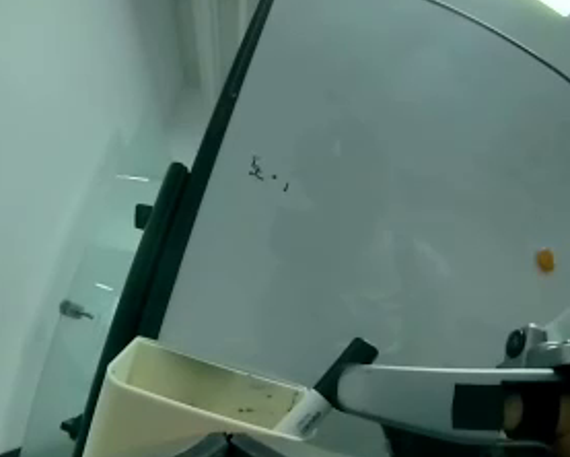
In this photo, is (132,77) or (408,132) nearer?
(408,132)

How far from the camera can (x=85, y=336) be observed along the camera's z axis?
1.69 metres

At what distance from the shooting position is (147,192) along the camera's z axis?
2.41 metres

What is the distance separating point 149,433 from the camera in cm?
11.4

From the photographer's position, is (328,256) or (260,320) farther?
(328,256)

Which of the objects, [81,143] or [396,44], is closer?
[396,44]

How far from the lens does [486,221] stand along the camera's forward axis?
0.37 m

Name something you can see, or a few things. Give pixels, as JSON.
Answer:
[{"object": "cream holder box", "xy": [165, 392]}]

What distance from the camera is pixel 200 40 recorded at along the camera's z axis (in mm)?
2533

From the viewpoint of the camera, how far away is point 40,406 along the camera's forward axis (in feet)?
4.55

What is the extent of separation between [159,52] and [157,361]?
9.461 feet

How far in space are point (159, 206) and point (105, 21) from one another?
208.8cm

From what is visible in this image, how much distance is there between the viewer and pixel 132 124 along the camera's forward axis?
2.22 metres

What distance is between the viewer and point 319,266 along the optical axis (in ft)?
0.96

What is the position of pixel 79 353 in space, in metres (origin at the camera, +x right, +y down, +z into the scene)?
(-1.332, 0.788, 1.626)

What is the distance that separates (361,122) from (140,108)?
242.0cm

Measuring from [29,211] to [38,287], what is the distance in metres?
0.47

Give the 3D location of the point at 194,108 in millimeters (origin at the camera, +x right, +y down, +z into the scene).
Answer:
(-845, -1203, 2928)
